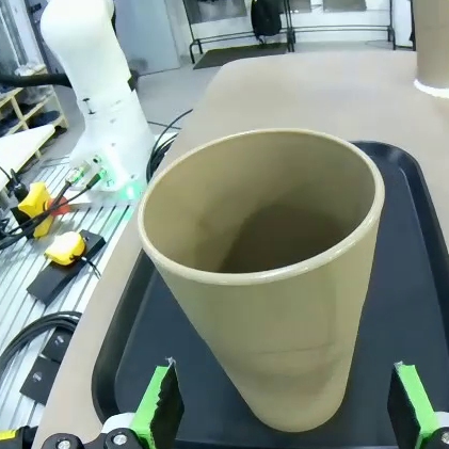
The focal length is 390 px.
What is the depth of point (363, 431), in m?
0.216
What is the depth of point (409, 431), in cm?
10.5
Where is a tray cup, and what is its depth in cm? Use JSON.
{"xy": [258, 224], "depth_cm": 19.0}
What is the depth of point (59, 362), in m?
0.436
